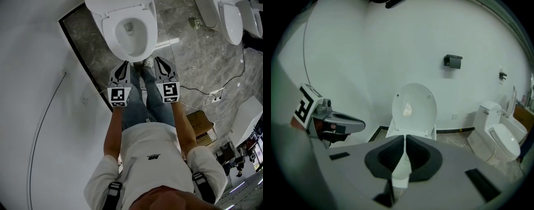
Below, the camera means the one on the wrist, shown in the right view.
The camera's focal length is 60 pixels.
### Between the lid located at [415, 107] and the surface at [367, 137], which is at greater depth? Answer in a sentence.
I'd go with the surface at [367, 137].

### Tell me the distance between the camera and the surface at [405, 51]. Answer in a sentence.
The camera is 56.6 cm from the surface at [405, 51].

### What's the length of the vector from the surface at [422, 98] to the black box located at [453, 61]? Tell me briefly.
approx 49.7 cm

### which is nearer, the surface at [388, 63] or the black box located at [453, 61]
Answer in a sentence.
The black box located at [453, 61] is nearer the lens.

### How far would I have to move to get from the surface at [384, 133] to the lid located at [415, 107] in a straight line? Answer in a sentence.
I get 88.6 cm.

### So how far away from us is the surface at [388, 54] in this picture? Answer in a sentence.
The depth is 60.3 cm.

